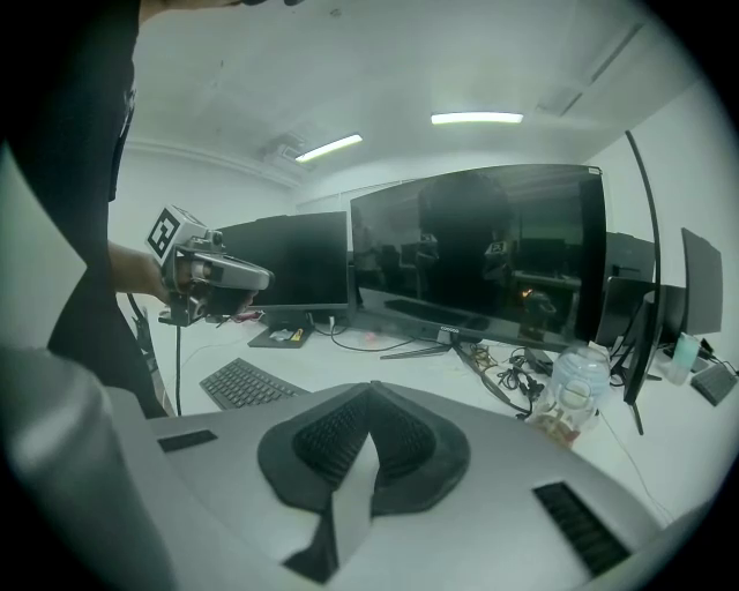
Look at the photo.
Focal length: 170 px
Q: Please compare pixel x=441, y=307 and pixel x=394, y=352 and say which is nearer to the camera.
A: That's pixel x=441, y=307.
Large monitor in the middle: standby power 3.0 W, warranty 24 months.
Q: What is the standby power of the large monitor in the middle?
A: The large monitor's standby power is 3.0 W.
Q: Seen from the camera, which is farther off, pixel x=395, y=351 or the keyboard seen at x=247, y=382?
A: Probably pixel x=395, y=351.
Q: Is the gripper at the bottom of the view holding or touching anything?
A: It seems to have a thin, pale strip between its dark fingers.
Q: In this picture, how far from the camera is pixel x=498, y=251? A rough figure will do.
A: Looks like 12 in.
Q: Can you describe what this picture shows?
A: A fisheye view over a gripper shows a white desk with dark monitors, keyboards, tangled cables and a clear plastic container, while a person on the left holds a device with a black-and-white square marker.
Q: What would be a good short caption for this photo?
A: Gripper's view of a cluttered office desk
